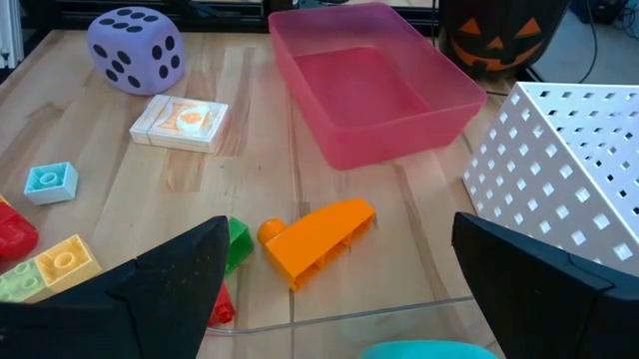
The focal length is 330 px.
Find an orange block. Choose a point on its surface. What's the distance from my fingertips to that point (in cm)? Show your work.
Where the fingertips would meet: at (350, 233), depth ~ 10.9 cm
Orange block: at (315, 239), depth ~ 26.9 cm
Ahead = object depth - fingertip depth = 26.9 - 10.9 = 16.0 cm
Right of the fingertips ~ -1.3 cm
Down from the fingertips ~ 3.2 cm
Total distance = sqrt(ahead**2 + right**2 + down**2) = sqrt(16.0**2 + (-1.3)**2 + 3.2**2) = 16.4 cm
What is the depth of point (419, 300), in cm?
27.1
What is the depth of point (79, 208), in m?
0.306
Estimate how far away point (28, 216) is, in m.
0.296
